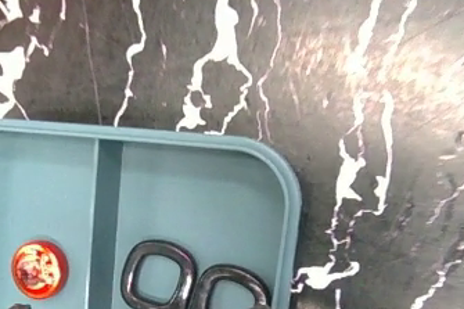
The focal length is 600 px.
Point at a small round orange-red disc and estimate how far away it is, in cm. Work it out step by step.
Location: (39, 268)
Edge pixels: (40, 240), (40, 299)
Apparent size = 299 − 240 = 59 px
Actual size ≈ 2.7 cm
Distance from the camera = focal length × actual size / apparent size = 600 × 2.7 / 59 = 27.5 cm
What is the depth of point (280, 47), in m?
0.227
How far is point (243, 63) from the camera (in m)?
0.232
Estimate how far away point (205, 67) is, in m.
0.237
